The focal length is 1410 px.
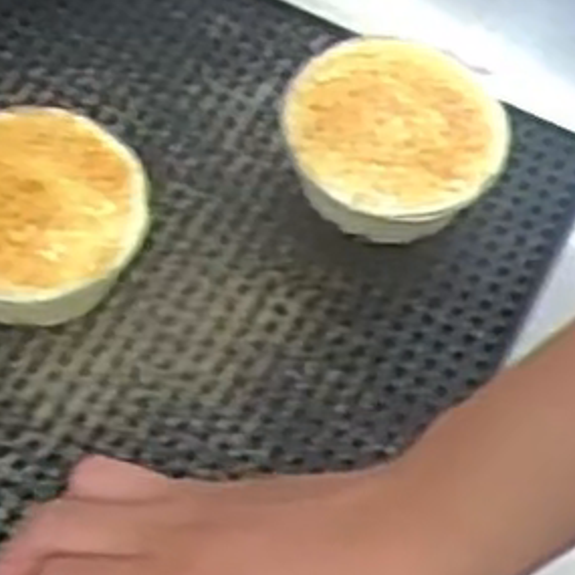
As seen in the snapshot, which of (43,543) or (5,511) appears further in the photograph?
(5,511)

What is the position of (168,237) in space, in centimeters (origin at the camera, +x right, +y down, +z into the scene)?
(-5.0, -2.1, 59.0)

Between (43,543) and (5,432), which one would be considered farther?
(5,432)

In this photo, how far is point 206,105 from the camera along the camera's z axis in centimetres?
62.8

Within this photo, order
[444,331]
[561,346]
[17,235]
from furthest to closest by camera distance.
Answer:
[444,331] → [17,235] → [561,346]

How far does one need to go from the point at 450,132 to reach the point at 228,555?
0.749ft

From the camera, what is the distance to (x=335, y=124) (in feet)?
1.83

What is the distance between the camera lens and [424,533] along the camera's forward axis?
393mm

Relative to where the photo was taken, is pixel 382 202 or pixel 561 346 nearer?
pixel 561 346

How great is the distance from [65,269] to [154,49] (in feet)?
0.53

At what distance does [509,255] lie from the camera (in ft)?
1.96

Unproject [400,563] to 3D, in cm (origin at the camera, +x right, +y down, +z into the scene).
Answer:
(3.1, 7.6, 39.3)

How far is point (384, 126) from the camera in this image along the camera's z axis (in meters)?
0.56

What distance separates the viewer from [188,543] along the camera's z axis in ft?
1.33

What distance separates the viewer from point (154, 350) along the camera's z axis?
0.56 metres

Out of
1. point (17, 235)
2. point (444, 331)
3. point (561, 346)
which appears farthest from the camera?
point (444, 331)

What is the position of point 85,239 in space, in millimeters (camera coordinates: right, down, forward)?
(-76, -18, 526)

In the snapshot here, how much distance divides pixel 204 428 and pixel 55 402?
59 millimetres

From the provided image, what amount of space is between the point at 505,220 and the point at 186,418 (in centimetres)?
16.4

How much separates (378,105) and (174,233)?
10.2 centimetres

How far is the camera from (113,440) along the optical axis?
54.4cm

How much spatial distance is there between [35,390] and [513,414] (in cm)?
22.7

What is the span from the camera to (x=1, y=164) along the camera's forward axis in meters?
0.54
